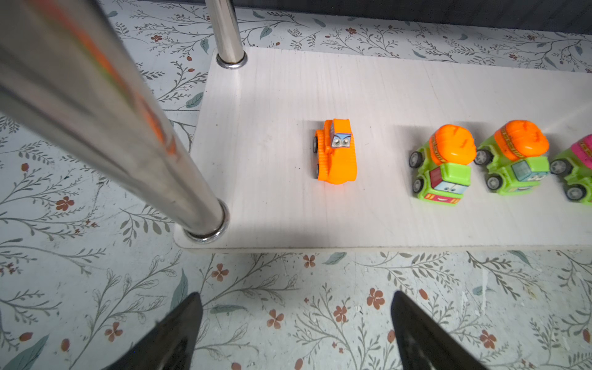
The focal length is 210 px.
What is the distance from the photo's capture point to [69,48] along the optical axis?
0.04 metres

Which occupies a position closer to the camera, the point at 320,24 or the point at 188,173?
the point at 188,173

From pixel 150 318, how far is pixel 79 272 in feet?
0.25

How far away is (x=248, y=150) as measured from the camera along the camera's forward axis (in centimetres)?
17.0

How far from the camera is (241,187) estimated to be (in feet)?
0.51

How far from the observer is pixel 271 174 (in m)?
0.16

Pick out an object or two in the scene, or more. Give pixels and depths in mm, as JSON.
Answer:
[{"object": "orange vehicle", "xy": [336, 150], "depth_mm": 147}]

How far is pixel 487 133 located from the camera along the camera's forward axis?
0.20 meters

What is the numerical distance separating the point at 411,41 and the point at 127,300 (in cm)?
51.7

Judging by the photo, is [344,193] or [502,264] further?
[502,264]

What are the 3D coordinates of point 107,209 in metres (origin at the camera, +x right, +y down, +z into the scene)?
(-0.186, 0.022, 0.204)

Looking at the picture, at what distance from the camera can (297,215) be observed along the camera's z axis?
0.495 ft

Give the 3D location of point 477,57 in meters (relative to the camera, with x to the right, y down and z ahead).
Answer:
(0.320, -0.210, 0.367)

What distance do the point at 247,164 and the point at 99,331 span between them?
0.17 m

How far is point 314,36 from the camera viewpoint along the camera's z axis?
0.35 m

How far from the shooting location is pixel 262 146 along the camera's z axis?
0.566 feet

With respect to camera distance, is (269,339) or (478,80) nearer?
(269,339)

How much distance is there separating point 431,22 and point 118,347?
0.66m
